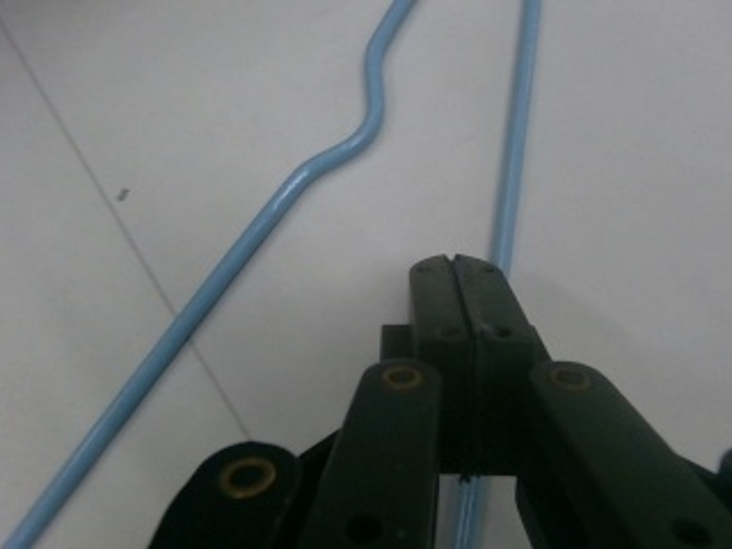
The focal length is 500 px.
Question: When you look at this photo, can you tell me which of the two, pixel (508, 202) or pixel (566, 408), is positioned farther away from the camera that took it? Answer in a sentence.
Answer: Pixel (508, 202) is the more distant one.

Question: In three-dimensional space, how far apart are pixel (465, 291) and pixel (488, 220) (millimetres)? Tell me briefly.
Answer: Around 38 mm, point to point.

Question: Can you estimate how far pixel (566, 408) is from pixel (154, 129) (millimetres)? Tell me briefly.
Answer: Roughly 123 mm in a straight line.

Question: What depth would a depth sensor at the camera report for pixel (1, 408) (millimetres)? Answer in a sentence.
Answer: Its depth is about 122 mm.

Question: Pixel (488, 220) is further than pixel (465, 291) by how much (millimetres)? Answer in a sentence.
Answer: Pixel (488, 220) is farther by 32 mm.

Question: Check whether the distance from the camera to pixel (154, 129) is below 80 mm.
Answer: No

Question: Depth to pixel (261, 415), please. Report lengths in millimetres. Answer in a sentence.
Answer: The depth is 113 mm.

